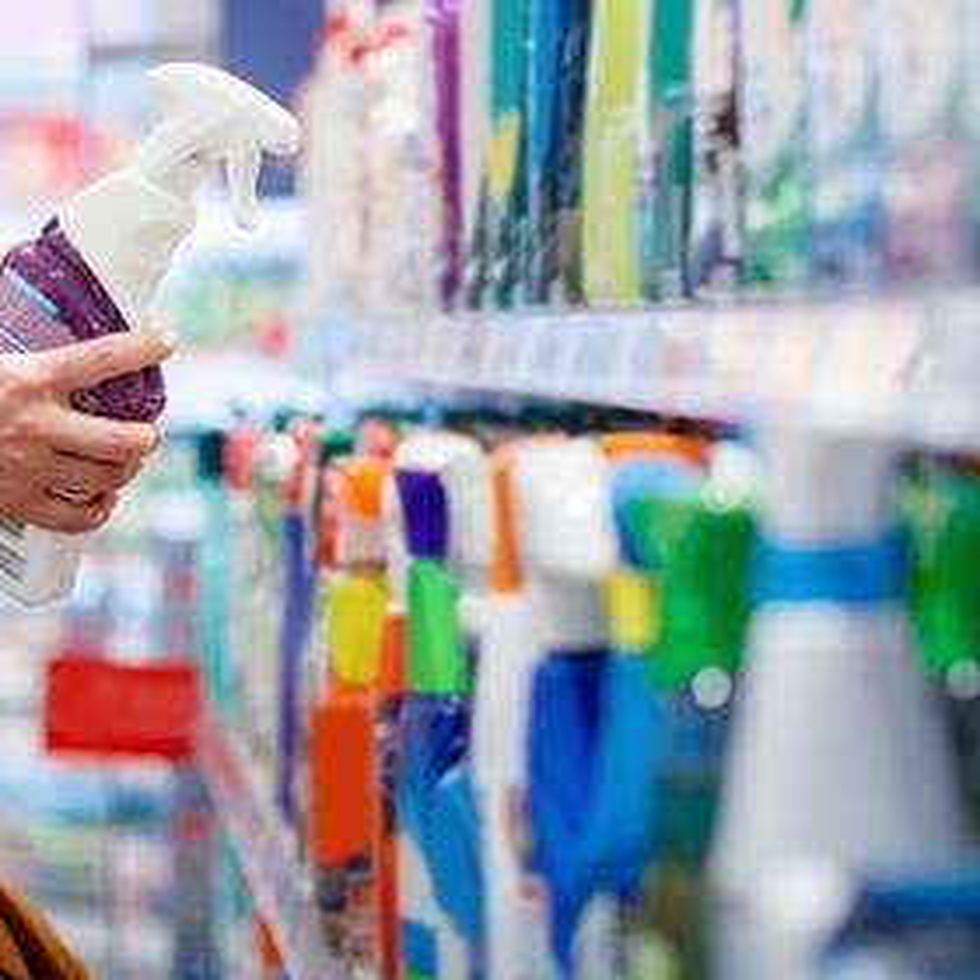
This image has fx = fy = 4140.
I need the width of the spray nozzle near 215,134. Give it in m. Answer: 0.07 metres
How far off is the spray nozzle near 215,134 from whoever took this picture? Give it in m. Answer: 1.90 metres
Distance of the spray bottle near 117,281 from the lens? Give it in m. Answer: 1.88 metres
